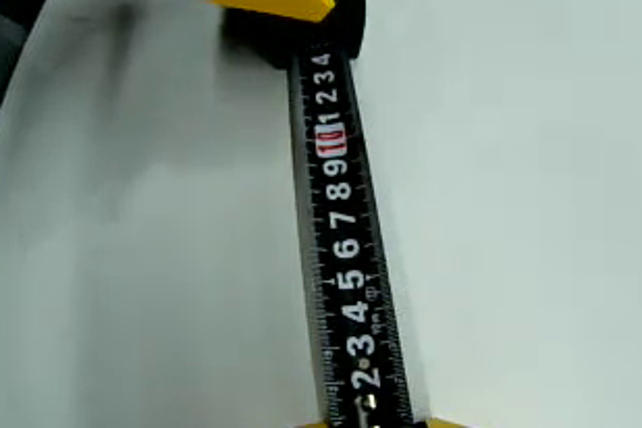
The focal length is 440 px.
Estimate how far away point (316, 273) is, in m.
0.123
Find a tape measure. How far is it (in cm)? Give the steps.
Position in the image: (352, 304)
Endpoints: (307, 256), (380, 244)
Apparent span = sqrt((380 - 307)^2 + (256 - 244)^2) = 74 px
Actual span: about 2.2 cm
Distance from the camera = focal length * actual span / apparent span = 440 * 2.2 / 74 = 13.1 cm
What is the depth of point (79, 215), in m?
0.161
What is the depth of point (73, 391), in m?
0.132
